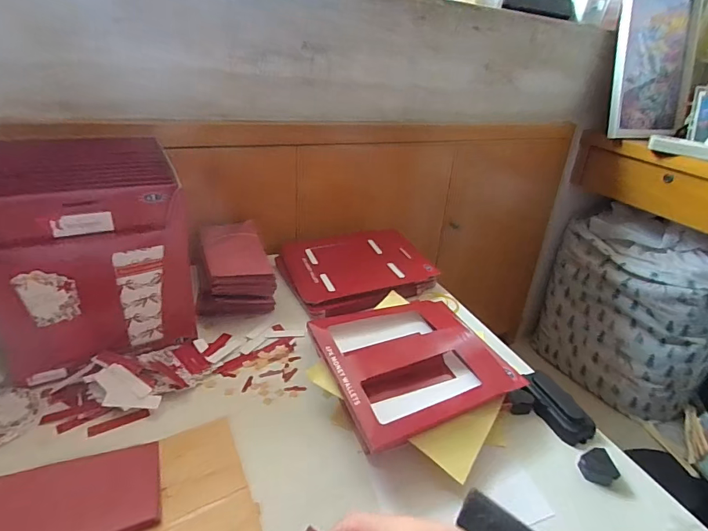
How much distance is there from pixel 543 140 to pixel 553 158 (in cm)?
7.8

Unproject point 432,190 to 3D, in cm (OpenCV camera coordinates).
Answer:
(20.5, -19.3, 103.0)

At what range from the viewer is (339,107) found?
0.864 metres

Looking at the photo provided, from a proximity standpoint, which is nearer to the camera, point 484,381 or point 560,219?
point 484,381

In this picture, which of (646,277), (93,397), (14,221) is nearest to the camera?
(14,221)

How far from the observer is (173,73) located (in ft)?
2.249

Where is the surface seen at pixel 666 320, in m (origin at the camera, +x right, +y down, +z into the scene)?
(0.853, 0.148, 1.061)

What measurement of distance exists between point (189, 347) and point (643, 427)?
51.35 inches

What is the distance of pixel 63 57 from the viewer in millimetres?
614

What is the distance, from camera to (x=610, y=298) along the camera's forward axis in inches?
46.60

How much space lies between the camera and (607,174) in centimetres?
116.0

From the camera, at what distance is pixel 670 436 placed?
115.4cm

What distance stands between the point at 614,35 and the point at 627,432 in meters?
1.162

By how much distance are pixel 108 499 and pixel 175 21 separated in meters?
0.639

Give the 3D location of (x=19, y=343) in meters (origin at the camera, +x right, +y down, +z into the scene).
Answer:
(-0.374, 0.086, 0.508)

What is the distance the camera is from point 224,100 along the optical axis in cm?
74.6

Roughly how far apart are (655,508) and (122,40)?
0.919 metres

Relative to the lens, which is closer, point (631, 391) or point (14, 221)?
point (14, 221)

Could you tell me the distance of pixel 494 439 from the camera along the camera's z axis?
0.502m

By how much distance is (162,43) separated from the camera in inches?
25.83

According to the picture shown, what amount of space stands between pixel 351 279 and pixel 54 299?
0.410 metres

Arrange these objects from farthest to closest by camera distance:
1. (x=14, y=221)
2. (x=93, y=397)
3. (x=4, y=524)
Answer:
(x=93, y=397) > (x=14, y=221) > (x=4, y=524)
